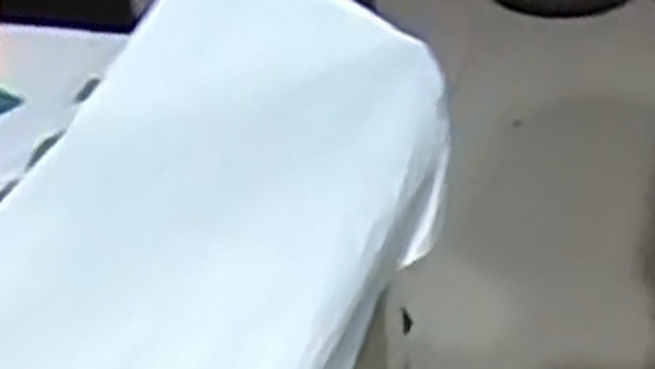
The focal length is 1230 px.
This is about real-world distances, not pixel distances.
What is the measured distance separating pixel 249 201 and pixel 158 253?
75mm

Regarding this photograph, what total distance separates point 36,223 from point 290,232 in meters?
0.166

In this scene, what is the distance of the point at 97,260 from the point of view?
798mm

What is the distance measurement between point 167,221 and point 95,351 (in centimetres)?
11.3

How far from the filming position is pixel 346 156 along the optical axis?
895 mm

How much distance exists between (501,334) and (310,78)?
0.821 m

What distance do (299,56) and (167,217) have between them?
0.666ft

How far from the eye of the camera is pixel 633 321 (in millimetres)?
1751

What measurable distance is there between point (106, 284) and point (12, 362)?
0.256 feet

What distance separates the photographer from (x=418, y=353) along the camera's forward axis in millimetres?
1671

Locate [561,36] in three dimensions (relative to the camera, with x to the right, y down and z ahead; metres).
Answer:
(0.466, -0.296, 2.435)

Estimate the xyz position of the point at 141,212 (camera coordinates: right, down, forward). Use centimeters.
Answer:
(-12.3, 1.9, 82.8)

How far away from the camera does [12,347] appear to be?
2.454ft

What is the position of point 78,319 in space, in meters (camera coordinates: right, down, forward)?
(-0.152, 0.083, 0.768)

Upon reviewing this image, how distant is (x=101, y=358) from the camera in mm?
751

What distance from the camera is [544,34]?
2.433m

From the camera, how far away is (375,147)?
0.913 meters

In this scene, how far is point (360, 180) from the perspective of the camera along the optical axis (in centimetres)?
87.5
